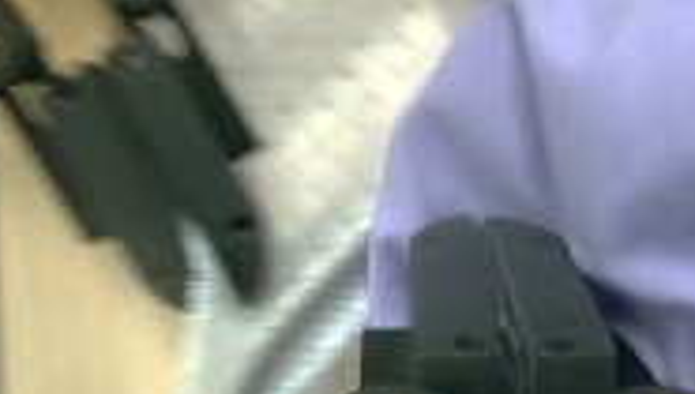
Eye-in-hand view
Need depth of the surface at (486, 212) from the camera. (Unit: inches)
3.8 inches
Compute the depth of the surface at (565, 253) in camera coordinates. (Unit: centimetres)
9.0 centimetres
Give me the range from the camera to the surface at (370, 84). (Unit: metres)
0.148 metres
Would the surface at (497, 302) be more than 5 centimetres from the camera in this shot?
yes
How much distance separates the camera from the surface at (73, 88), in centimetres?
11.7 centimetres
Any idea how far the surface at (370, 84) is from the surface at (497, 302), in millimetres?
72 millimetres
